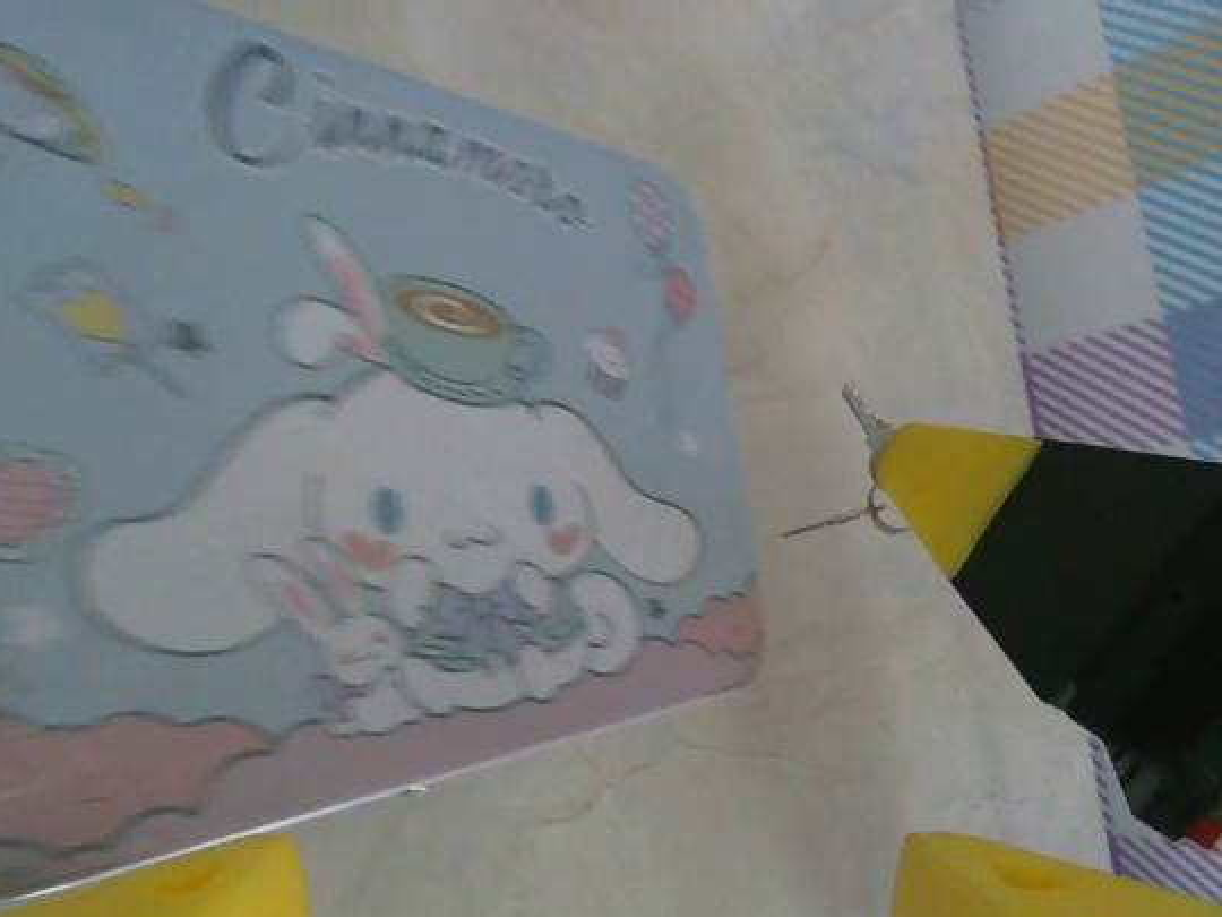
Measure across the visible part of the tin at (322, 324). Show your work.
Physical span ~ 12.9 cm
Opposite edges: (322, 48), (322, 811)
Apparent span = 811 - 48 = 763 px
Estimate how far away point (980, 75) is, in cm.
67.3
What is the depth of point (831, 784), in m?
0.362
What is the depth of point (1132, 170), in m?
0.605
